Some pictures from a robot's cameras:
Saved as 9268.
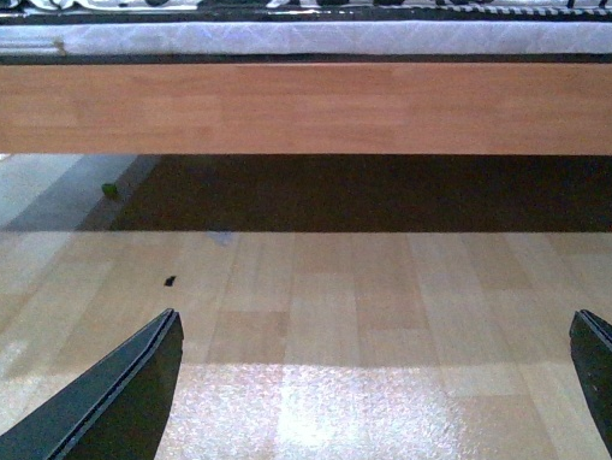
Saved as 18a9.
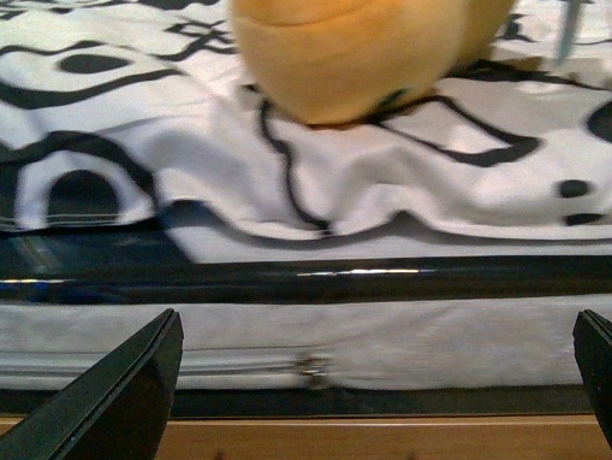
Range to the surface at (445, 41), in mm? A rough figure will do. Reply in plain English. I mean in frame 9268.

The distance between the lens and the surface at (445, 41) is 803 millimetres.

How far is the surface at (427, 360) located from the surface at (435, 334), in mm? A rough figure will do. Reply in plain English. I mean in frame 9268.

A string stretched from the surface at (427, 360) to the surface at (435, 334) would measure 74 millimetres.

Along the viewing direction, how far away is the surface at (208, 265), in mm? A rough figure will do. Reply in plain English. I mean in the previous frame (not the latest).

The image puts the surface at (208, 265) at a depth of 1064 millimetres.

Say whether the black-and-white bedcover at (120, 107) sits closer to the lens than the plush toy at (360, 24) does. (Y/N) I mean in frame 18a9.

N.

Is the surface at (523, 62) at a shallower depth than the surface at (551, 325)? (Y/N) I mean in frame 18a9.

N.

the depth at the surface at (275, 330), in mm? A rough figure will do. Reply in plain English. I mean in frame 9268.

The surface at (275, 330) is at a depth of 892 millimetres.

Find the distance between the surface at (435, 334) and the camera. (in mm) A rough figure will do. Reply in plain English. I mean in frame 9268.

The distance from the camera to the surface at (435, 334) comes out to 864 millimetres.

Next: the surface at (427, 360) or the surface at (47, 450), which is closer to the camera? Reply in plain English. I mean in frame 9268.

The nearer to the camera, of the surface at (427, 360) and the surface at (47, 450), is the surface at (47, 450).

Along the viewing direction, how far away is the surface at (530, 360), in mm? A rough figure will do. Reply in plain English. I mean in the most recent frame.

Measured from the camera, the surface at (530, 360) is 212 millimetres away.

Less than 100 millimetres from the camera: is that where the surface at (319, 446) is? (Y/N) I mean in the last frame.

N.

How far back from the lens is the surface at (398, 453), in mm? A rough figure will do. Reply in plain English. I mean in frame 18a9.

By my estimate, the surface at (398, 453) is 225 millimetres from the camera.

